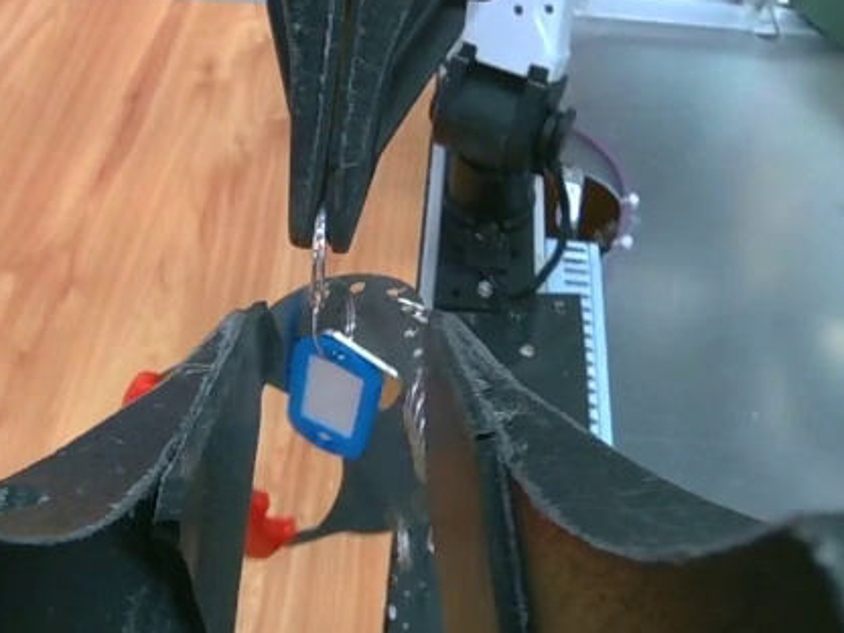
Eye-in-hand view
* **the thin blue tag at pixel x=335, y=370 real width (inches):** 0.8
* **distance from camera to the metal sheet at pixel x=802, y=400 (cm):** 57.2
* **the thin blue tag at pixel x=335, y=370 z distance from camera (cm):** 19.7
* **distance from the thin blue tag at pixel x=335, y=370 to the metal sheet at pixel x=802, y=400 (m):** 0.487
